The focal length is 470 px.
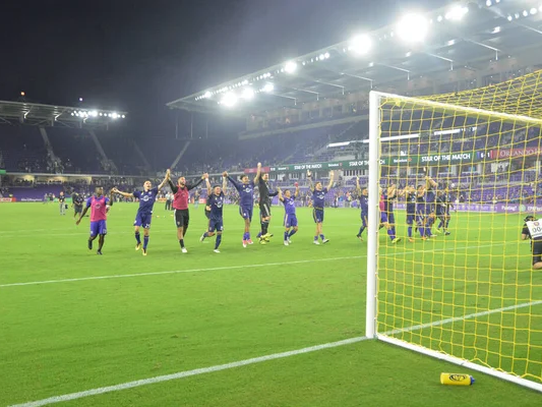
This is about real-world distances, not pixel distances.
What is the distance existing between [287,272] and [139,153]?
69.1m

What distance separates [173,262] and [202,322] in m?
5.35

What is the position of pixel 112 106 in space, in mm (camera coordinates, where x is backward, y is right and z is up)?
(-63022, -21523, 13172)

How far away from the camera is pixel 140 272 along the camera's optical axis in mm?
9608

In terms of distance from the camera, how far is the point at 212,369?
13.9 ft

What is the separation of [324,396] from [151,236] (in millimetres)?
14283

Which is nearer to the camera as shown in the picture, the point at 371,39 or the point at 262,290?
the point at 262,290

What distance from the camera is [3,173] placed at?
58.9 meters

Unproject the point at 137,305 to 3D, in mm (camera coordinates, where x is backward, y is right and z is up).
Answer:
(-6728, -1929, -1480)

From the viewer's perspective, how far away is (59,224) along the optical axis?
2304cm

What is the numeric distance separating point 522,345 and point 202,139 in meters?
71.3

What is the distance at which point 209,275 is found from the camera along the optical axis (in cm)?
921

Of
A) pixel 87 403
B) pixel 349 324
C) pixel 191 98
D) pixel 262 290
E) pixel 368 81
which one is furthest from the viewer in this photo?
pixel 191 98

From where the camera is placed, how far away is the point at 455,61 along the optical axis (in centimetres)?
4015

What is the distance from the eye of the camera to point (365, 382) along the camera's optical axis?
3999 mm

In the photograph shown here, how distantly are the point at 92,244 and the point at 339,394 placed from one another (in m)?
11.2

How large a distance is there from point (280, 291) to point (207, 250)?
18.9 feet

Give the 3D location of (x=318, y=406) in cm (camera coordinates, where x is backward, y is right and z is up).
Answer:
(-357, 37, -155)

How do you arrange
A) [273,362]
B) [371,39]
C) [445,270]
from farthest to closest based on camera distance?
[371,39]
[445,270]
[273,362]

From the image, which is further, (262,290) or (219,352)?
(262,290)

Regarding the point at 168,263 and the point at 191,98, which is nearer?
the point at 168,263

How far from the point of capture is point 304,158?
58858mm

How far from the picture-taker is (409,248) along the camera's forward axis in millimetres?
13263
